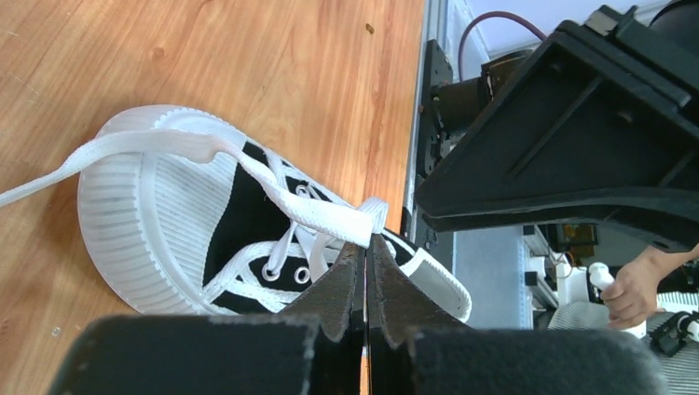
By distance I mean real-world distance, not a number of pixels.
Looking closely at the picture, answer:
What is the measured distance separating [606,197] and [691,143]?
3.0cm

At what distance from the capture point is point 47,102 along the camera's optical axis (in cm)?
16.5

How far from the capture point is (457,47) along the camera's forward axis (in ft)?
2.06

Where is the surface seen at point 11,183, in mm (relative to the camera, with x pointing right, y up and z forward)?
(-124, 5, 153)

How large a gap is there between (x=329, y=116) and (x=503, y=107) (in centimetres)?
18.9

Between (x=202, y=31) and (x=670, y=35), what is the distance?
22.6cm

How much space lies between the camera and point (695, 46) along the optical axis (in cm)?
13.9

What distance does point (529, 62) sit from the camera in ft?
0.47

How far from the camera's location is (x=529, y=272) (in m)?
0.81

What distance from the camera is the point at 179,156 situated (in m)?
0.16

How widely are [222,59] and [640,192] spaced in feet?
0.72

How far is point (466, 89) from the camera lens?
45.9 centimetres

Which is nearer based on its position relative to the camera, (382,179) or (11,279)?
(11,279)

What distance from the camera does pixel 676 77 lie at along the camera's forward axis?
129mm

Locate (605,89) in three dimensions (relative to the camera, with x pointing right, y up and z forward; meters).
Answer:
(0.090, 0.038, 0.136)

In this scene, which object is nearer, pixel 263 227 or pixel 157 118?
pixel 157 118

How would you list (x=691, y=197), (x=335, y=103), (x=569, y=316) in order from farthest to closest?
(x=569, y=316) → (x=335, y=103) → (x=691, y=197)

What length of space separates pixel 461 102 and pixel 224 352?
18.35 inches

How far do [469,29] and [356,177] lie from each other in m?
0.48

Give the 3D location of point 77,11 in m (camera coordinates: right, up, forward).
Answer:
(-0.118, 0.081, 0.178)

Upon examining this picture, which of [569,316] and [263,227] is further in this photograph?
[569,316]

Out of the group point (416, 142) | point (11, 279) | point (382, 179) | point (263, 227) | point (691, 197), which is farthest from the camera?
point (416, 142)

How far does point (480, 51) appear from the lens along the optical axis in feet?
2.43
